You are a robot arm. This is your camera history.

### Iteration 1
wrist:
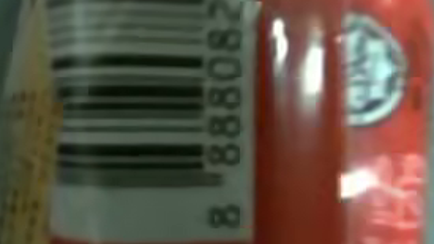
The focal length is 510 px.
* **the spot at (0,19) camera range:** 4 in
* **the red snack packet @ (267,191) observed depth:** 2 in
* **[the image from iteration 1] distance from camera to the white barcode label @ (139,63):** 2 in
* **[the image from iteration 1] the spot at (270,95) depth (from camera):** 2 in

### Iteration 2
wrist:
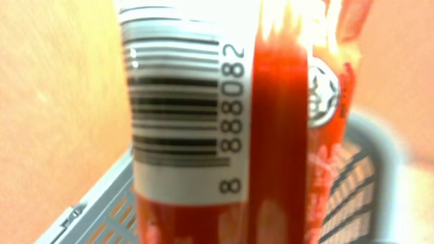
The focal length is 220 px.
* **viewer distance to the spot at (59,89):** 12 in
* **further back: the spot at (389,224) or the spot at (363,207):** the spot at (363,207)

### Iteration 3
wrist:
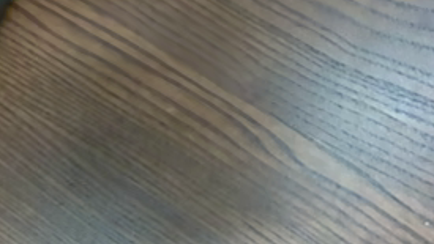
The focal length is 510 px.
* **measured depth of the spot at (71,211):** 11 in
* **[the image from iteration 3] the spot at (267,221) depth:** 11 in

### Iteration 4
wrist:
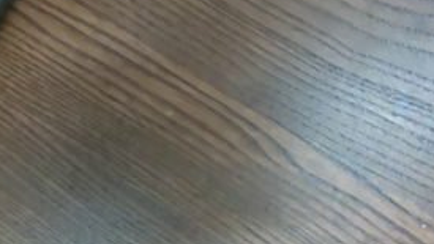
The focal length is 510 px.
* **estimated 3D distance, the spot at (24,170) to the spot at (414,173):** 8 in
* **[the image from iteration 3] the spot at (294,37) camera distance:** 11 in
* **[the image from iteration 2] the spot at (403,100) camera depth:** 18 in

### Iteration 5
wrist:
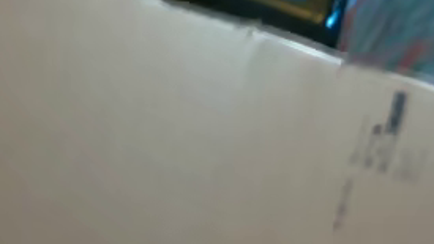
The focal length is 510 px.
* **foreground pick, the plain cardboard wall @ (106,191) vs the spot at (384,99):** the plain cardboard wall @ (106,191)
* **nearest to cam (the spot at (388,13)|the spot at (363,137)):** the spot at (363,137)
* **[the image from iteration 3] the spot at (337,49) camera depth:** 11 in
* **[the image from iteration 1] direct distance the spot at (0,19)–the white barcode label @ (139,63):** 2 in
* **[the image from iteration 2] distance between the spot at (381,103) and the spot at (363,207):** 13 in
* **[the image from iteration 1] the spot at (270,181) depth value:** 2 in
